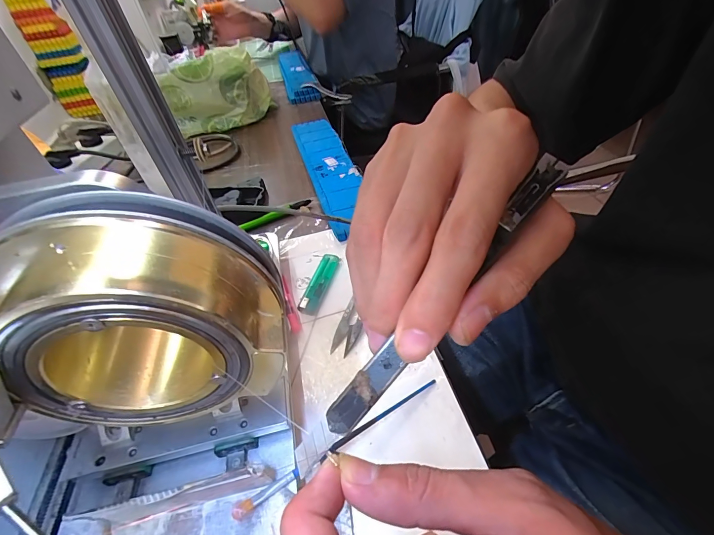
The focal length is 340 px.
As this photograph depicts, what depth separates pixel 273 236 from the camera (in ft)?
1.332

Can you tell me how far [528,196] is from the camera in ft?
0.405

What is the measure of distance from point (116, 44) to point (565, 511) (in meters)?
0.336

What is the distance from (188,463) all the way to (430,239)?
9.17 inches

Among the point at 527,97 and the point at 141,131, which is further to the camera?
the point at 527,97

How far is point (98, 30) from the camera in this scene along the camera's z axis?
0.709 feet

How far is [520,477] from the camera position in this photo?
0.368 ft

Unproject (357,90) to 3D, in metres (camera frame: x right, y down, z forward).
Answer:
(0.002, -0.479, 0.922)

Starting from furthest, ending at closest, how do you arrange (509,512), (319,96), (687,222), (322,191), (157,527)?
(319,96), (322,191), (687,222), (157,527), (509,512)

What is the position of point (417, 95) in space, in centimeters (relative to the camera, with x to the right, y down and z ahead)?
(17.9, -51.2, 100.9)

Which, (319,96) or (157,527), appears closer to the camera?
(157,527)

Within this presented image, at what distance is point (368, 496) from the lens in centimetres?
10.8

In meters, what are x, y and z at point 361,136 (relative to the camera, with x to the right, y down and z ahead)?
(0.013, -0.411, 1.072)

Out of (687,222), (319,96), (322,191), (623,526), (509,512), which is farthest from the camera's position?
(319,96)

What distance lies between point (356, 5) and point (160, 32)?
1.962 feet

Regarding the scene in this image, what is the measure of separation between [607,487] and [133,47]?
0.533m

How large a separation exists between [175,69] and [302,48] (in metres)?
0.613

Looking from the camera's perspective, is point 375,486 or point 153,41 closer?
point 375,486

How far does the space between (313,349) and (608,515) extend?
299 mm

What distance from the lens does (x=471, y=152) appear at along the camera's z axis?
4.82 inches

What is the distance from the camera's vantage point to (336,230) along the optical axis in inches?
16.26

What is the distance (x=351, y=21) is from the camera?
2.654 ft

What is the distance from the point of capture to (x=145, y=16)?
877 mm
